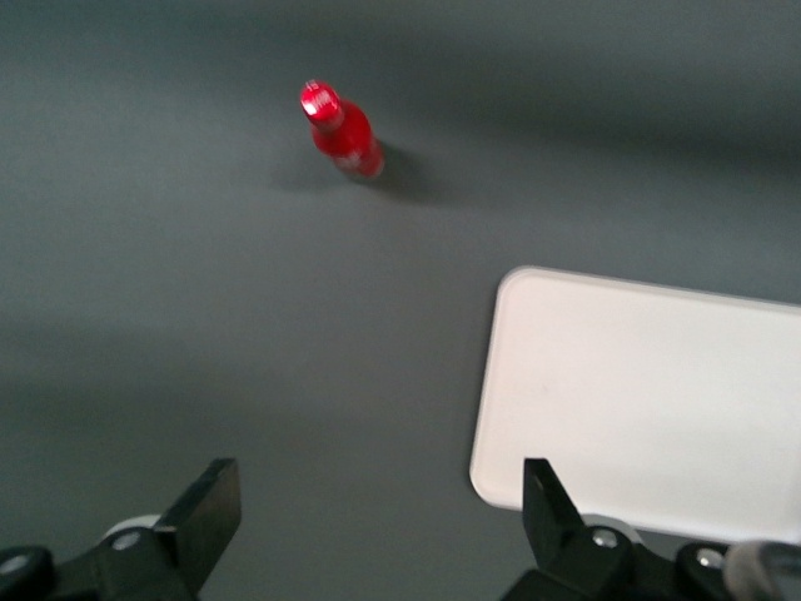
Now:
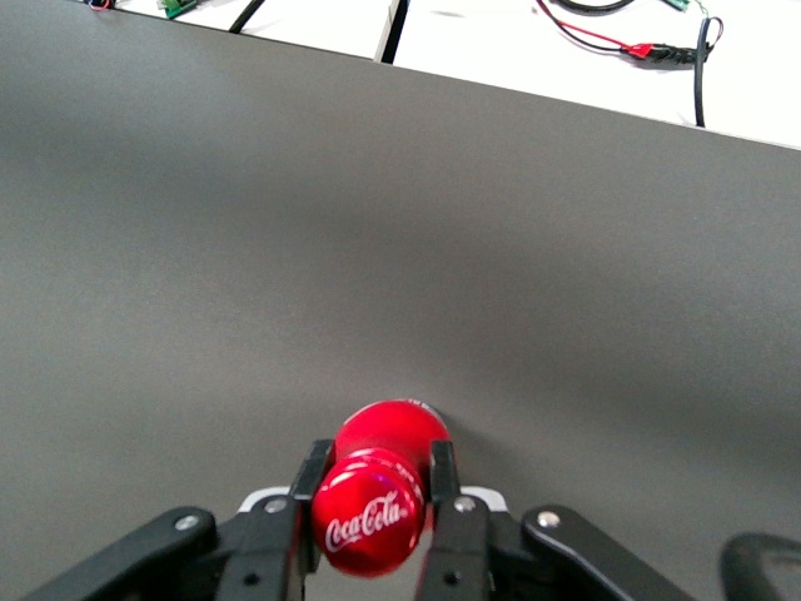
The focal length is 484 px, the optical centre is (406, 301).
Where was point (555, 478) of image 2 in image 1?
[434, 165]
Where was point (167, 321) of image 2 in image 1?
[206, 106]
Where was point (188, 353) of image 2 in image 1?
[223, 123]
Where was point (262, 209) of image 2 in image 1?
[249, 30]
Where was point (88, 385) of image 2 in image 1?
[170, 149]
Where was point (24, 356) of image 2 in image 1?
[129, 138]
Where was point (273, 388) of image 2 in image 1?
[275, 136]
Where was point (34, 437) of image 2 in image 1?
[147, 182]
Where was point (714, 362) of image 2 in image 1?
[519, 90]
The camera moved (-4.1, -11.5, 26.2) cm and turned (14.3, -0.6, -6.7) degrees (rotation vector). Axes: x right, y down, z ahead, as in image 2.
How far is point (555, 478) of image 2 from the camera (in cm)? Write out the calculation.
Same point in image 1: (434, 165)
Lens distortion: small
Without the rotation = (434, 165) rotated by (-14.3, 0.6, 6.7) degrees = (446, 293)
Parallax in y = 293 - 478 = -185 px
Pixels from centre = 293 - 301 = -8 px
Depth = (focal length * move down - pixels from centre * move ahead) / parallax = (484 * (-11.5) - (-8) * 26.2) / (-185) = (-5566 - (-209.6)) / (-185) = -5356.4 / (-185) = 29.0 cm
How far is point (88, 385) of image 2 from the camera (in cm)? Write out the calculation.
Same point in image 1: (170, 149)
Lens distortion: small
Without the rotation = (170, 149) rotated by (-14.3, 0.6, 6.7) degrees = (199, 250)
Parallax in y = 250 - 385 = -135 px
Pixels from centre = 250 - 301 = -51 px
Depth = (focal length * move down - pixels from centre * move ahead) / parallax = (484 * (-11.5) - (-51) * 26.2) / (-135) = (-5566 - (-1336.2)) / (-135) = -4229.8 / (-135) = 31.3 cm
